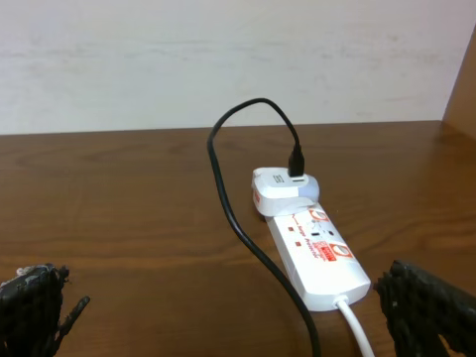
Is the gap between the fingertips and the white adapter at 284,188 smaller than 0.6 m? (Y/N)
Y.
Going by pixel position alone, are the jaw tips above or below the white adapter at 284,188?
Below.
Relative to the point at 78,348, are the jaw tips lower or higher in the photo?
Higher.
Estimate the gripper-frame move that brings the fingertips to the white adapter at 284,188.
Right by 0.071 m, down by 0.083 m, forward by 0.237 m.
